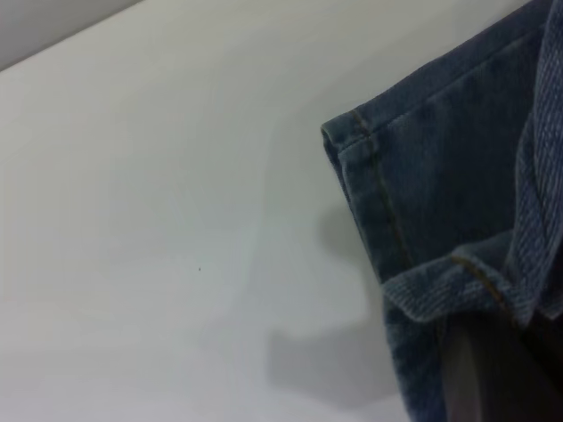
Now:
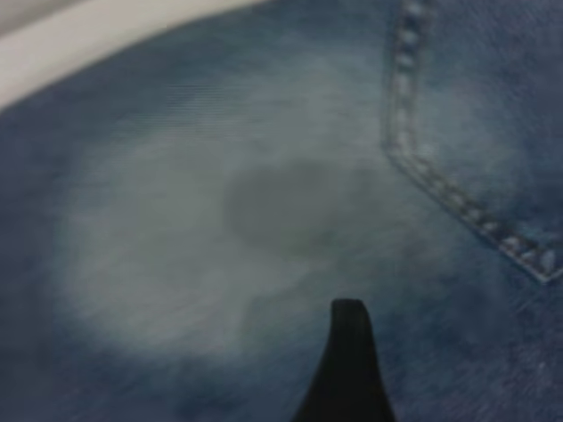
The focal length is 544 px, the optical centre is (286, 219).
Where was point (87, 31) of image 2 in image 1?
out of view
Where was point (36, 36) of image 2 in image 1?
out of view
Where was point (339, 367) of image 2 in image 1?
on the gripper
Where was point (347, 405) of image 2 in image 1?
on the gripper
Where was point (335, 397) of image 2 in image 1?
on the gripper
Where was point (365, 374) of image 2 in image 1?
on the gripper
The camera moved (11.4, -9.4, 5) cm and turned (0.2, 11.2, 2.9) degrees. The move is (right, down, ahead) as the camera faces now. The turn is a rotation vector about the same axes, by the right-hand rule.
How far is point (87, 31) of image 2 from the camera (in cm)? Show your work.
Same point in image 1: out of view, so can't triangulate
Depth ≈ 23.8 cm
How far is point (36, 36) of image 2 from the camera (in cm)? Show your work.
Same point in image 1: out of view, so can't triangulate
Depth ≈ 23.8 cm
